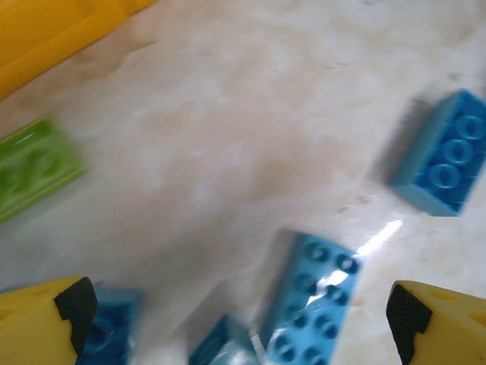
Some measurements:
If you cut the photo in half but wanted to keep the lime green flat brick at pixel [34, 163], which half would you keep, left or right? left
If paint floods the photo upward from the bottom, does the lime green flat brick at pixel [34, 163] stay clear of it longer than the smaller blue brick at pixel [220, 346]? yes
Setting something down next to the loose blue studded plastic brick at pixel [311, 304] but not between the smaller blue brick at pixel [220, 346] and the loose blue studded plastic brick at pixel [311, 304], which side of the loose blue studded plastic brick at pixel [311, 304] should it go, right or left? right
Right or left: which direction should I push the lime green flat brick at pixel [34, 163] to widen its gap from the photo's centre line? left
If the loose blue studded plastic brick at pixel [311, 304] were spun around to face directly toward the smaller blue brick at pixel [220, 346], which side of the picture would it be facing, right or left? left
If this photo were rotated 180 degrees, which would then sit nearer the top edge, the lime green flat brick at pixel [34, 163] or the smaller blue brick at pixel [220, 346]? the smaller blue brick
